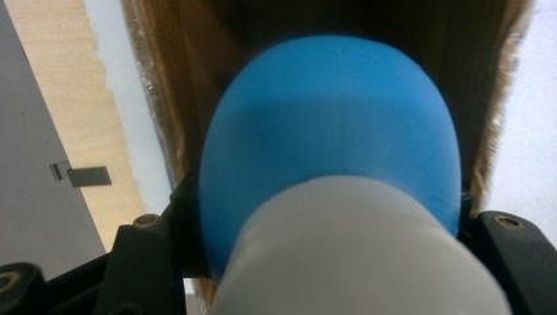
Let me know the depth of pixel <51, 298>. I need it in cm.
7 cm.
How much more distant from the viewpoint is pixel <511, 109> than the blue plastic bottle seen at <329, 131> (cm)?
16 cm.
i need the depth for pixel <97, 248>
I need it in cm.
119 cm.
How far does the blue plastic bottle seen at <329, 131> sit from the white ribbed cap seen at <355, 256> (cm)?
3 cm.
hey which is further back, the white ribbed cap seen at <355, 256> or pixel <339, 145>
Pixel <339, 145>.
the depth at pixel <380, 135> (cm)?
7 cm.
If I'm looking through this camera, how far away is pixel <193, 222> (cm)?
9 cm.
